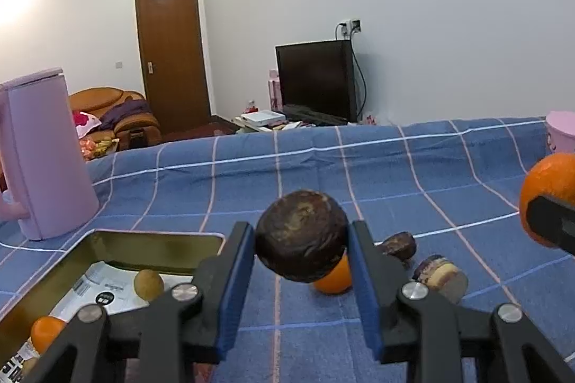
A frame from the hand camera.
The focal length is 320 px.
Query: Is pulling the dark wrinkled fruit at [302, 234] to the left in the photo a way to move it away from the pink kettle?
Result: no
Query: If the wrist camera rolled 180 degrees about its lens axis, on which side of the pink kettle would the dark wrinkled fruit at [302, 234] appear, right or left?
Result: left
